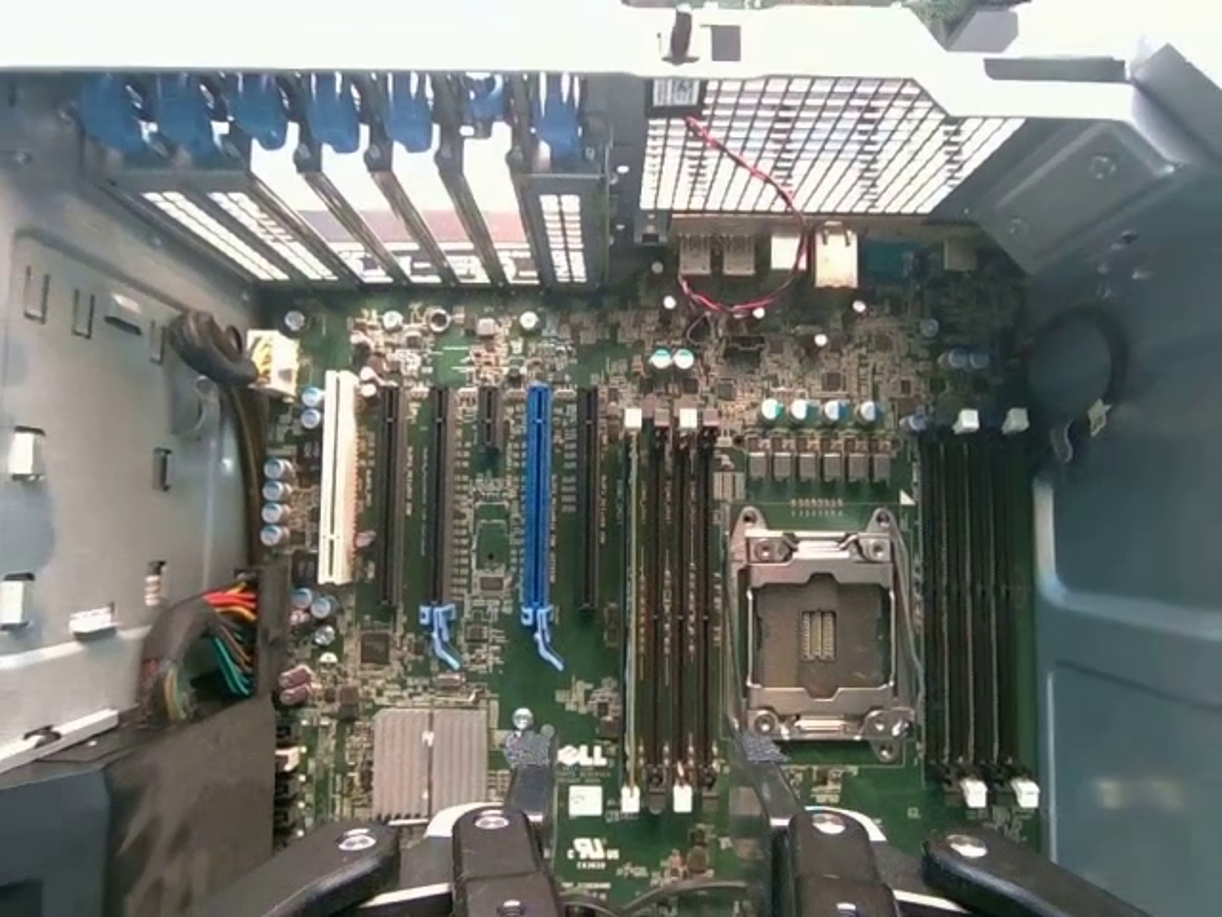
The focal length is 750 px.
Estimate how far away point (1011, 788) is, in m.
0.29
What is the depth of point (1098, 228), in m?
0.23
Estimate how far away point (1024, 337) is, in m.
0.32
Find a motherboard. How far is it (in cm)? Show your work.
Position in the image: (625, 526)
Endpoints: (292, 593), (1028, 554)
Apparent size = √((1028 - 292)² + (593 - 554)²) = 737 px
Actual size ≈ 30.6 cm
Distance from the camera = focal length · actual size / apparent size = 750 · 30.6 / 737 = 31.1 cm
